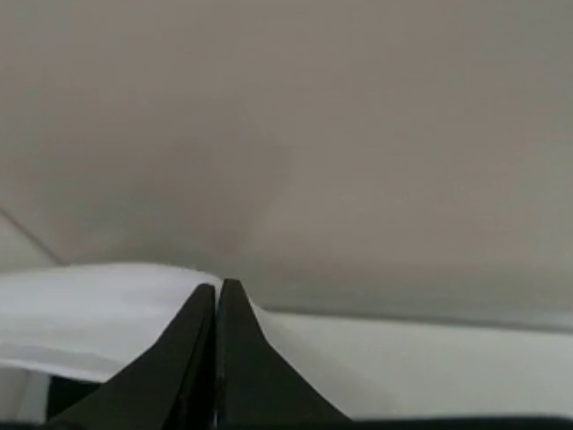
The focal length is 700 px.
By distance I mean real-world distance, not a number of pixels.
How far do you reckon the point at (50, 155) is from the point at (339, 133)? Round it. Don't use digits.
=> thirty-five centimetres
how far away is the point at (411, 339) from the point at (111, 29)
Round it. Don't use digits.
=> forty-one centimetres
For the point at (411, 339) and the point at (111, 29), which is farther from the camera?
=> the point at (411, 339)
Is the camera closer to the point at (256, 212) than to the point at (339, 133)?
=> no
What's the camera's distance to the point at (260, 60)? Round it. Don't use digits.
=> fifty-one centimetres
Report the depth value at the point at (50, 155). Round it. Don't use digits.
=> seventy-three centimetres
